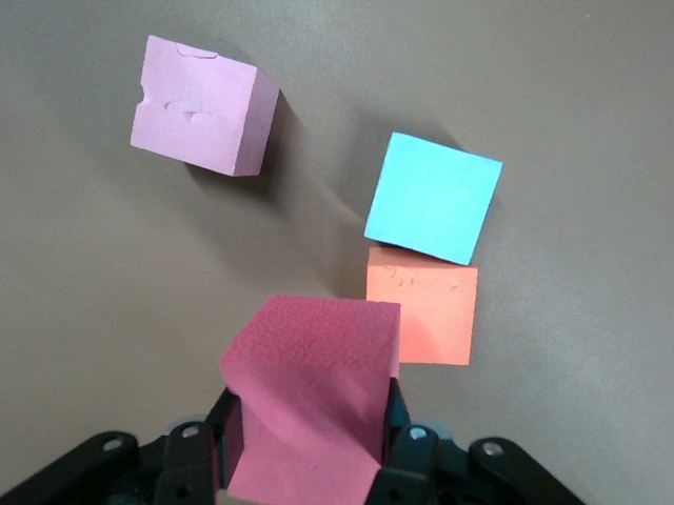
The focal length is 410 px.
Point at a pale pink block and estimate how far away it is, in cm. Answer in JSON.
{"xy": [200, 104], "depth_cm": 22.2}
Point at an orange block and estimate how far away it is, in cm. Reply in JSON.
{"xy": [421, 316], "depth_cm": 23.6}
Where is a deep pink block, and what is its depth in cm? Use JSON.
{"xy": [311, 384], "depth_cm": 13.0}
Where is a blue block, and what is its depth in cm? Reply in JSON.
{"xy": [434, 198], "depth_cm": 22.2}
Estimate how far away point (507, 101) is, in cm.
26.3
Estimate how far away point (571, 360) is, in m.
0.295
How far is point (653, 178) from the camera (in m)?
0.265
